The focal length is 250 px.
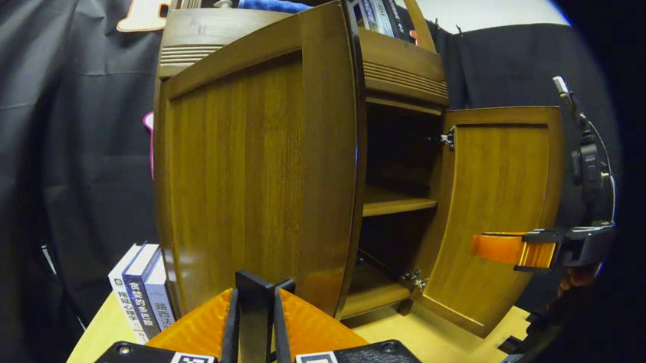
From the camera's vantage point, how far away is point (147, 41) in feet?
1.500

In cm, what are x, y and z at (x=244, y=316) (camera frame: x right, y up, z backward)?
(-4.3, -9.7, -12.7)

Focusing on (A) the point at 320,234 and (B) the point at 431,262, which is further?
(B) the point at 431,262

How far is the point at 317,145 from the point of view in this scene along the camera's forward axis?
0.129 meters

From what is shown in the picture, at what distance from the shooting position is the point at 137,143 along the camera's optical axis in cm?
51.4

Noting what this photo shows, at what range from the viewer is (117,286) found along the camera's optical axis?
0.879 ft

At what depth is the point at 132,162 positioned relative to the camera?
51.2 cm

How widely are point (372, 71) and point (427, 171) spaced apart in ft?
0.921

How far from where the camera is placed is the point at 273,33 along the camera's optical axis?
0.133m

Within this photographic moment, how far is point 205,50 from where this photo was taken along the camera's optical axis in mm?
256

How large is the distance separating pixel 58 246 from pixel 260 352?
639 millimetres

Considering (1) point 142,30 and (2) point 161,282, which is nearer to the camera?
(2) point 161,282

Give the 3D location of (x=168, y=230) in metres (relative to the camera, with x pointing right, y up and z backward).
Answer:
(-0.195, -0.074, -0.265)

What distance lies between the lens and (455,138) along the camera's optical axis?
440mm

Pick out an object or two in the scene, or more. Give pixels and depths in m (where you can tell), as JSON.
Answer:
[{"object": "pale tabletop", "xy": [456, 350]}, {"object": "wooden shoe cabinet", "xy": [402, 74], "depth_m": 0.394}, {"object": "blue cloth", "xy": [271, 6], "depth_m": 0.312}]

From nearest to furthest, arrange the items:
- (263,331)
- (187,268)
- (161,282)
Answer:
(263,331)
(187,268)
(161,282)

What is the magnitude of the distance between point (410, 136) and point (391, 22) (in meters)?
0.351

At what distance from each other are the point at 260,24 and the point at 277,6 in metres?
0.084
